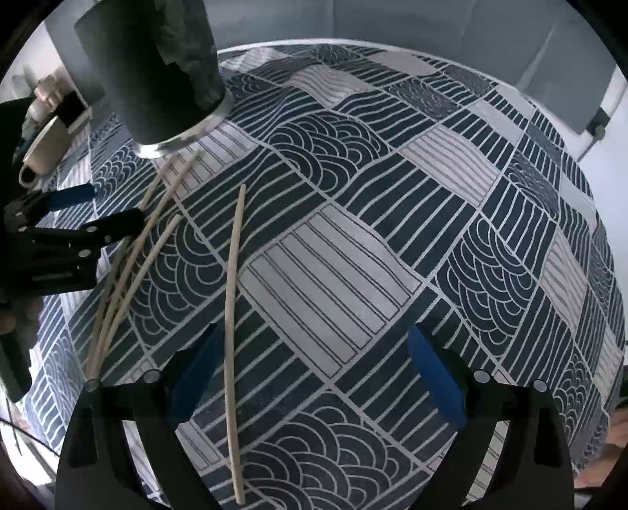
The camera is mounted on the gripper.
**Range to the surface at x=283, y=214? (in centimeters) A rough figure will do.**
14 cm

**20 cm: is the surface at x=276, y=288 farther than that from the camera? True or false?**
False

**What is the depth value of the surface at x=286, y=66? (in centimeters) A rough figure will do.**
22 cm

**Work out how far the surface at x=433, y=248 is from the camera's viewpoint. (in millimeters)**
132 mm

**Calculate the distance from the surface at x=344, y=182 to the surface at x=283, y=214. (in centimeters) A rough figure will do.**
4 cm

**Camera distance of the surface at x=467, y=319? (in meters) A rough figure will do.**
0.12 m

